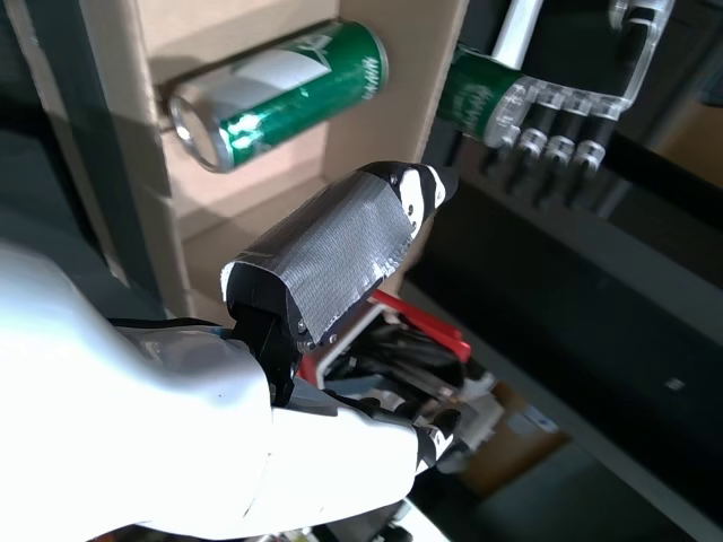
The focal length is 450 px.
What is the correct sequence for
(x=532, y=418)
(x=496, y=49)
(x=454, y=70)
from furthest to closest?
(x=532, y=418)
(x=496, y=49)
(x=454, y=70)

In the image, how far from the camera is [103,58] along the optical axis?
0.146 meters

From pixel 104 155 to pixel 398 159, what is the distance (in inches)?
7.71

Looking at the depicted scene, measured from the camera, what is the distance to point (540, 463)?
3216 mm

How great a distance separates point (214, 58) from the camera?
0.251 m

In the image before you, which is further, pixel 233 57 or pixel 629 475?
pixel 629 475

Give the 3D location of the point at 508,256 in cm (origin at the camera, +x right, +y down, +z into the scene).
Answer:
(73.8, -9.0, 228.2)

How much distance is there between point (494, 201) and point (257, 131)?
208.0 cm

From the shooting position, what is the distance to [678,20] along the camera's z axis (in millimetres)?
1393

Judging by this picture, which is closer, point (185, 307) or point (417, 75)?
point (185, 307)

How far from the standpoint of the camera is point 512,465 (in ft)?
11.475

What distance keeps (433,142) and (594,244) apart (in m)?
1.632

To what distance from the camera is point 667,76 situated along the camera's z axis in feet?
4.819

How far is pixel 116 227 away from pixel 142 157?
82 mm

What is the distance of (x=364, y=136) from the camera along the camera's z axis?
0.339 meters

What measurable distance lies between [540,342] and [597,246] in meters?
0.715

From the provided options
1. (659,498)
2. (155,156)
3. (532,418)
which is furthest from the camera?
(532,418)

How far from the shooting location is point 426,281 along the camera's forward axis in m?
2.764

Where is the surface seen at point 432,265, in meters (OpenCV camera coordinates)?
(0.415, -0.052, 2.769)

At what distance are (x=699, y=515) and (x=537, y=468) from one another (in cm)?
126.7

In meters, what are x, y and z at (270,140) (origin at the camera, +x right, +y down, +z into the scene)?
(-0.054, -0.076, 0.252)

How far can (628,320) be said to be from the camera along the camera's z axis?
1953mm
